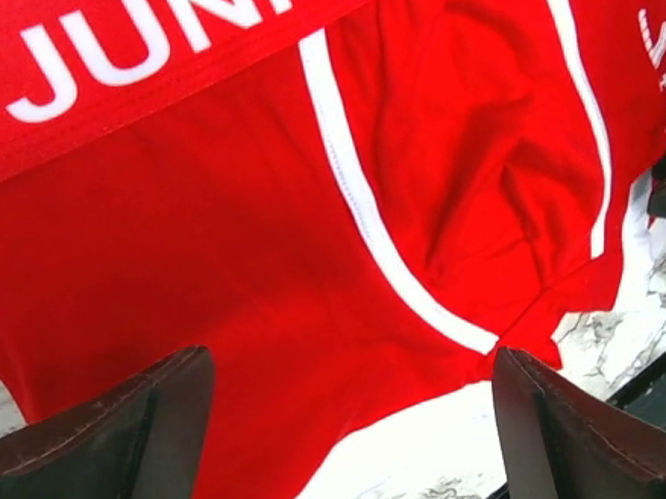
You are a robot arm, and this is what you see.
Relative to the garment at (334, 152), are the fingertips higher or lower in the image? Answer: lower
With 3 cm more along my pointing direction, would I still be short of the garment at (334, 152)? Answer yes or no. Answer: yes
